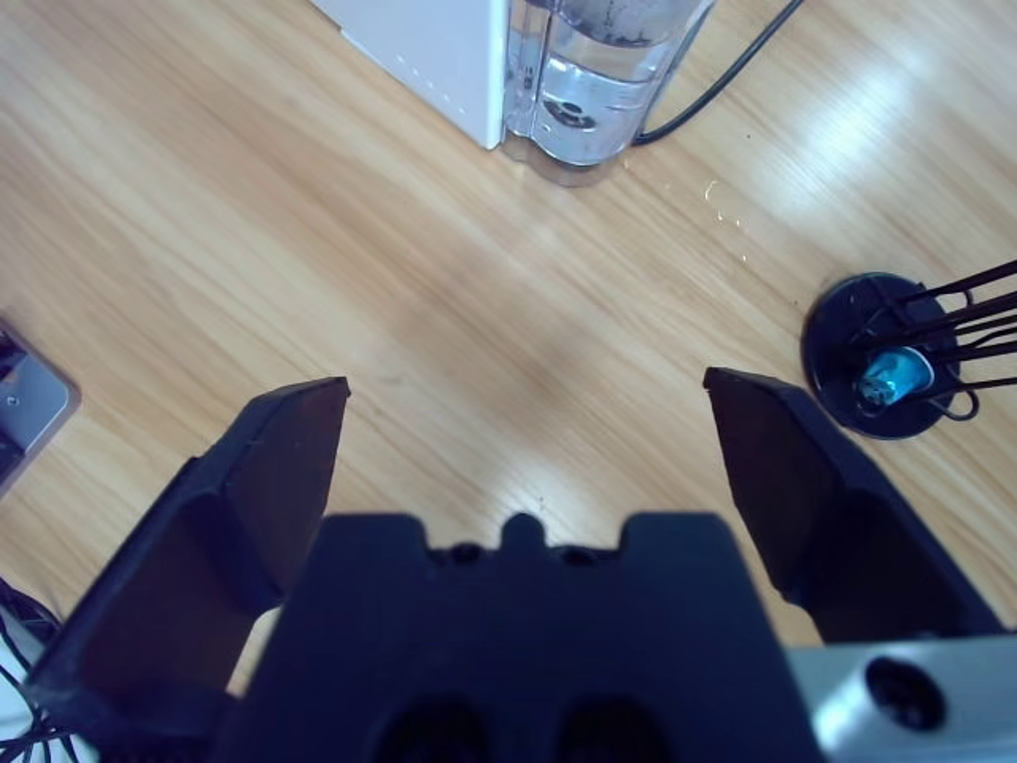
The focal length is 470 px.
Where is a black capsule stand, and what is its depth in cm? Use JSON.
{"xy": [870, 313], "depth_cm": 30.7}
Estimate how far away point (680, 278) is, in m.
0.308
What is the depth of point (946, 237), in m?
0.327
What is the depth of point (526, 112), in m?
0.261
